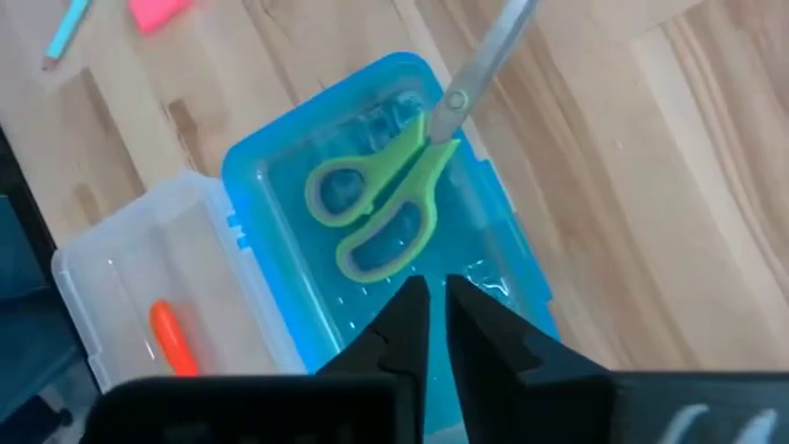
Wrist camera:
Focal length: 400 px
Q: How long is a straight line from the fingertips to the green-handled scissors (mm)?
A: Roughly 112 mm
